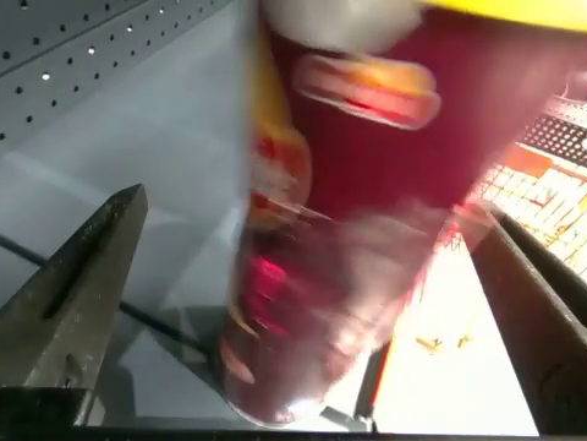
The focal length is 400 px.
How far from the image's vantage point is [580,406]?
3.06 inches

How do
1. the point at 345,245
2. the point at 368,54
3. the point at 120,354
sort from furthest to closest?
the point at 120,354 → the point at 345,245 → the point at 368,54

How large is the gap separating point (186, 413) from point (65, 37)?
0.878ft

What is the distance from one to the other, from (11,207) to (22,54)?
101 millimetres

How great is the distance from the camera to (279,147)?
0.260ft

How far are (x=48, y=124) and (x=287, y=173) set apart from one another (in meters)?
0.289

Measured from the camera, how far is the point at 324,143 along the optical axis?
74 mm

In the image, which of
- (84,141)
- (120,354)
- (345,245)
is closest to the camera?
(345,245)

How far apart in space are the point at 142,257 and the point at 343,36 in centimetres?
22.6

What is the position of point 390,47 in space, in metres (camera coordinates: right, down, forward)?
(0.014, -0.026, 0.061)

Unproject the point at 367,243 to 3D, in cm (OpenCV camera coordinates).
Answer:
(1.6, 0.5, 8.7)

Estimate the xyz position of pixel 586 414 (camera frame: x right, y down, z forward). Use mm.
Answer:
(54, 36, 76)

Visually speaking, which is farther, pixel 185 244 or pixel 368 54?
pixel 185 244

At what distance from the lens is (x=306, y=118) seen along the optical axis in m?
0.072

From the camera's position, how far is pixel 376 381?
22.6 centimetres

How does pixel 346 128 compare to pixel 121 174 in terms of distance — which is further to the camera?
pixel 121 174

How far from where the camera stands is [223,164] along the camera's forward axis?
32.0 cm

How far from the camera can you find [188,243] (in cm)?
26.9

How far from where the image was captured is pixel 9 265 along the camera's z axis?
0.228 metres

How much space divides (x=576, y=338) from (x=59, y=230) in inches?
10.53

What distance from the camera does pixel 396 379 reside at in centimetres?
23.2

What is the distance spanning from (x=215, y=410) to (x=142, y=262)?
0.335ft

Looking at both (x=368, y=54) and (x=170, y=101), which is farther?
(x=170, y=101)
